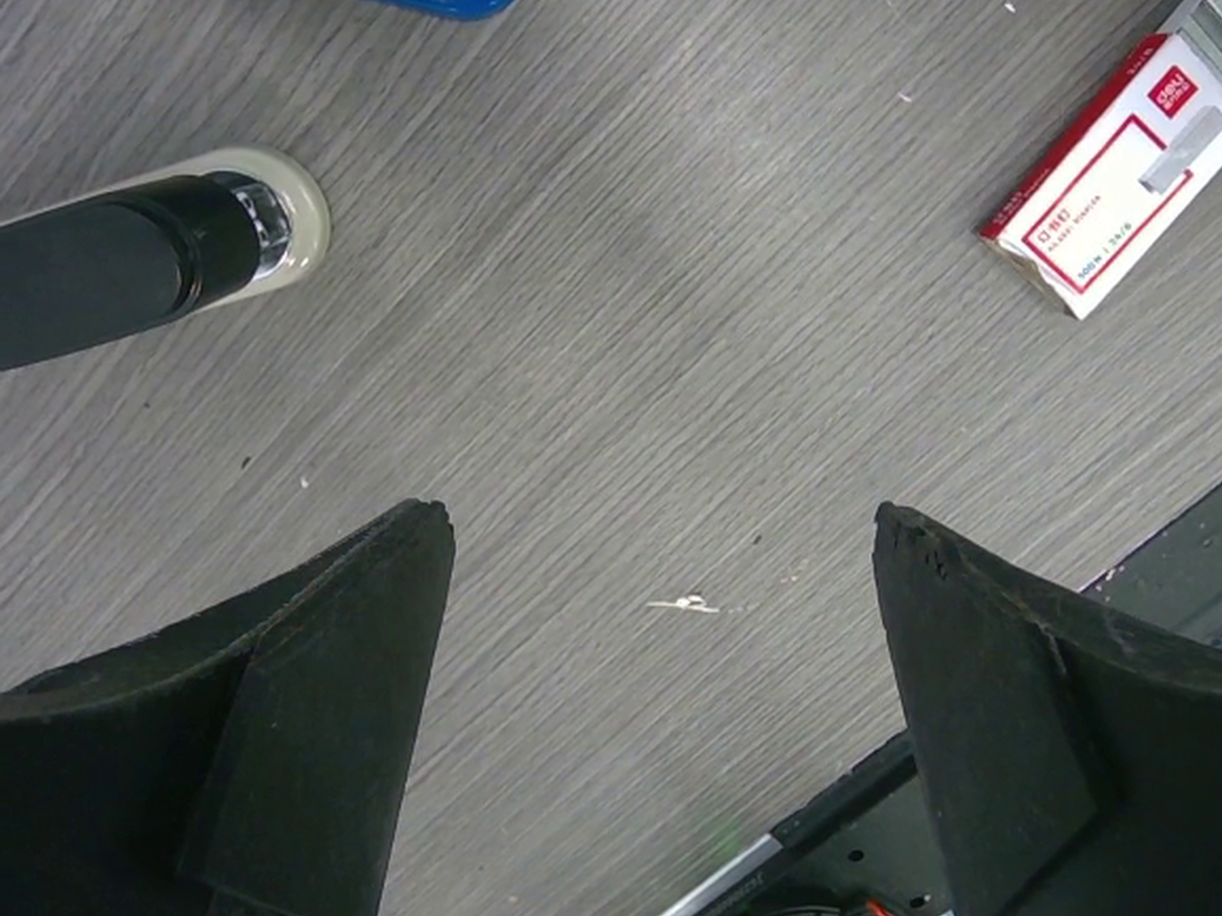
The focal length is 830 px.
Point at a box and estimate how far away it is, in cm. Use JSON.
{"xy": [1166, 125], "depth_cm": 22.0}
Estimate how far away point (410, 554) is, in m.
0.12
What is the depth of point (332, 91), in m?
0.21
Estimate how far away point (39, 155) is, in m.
0.21
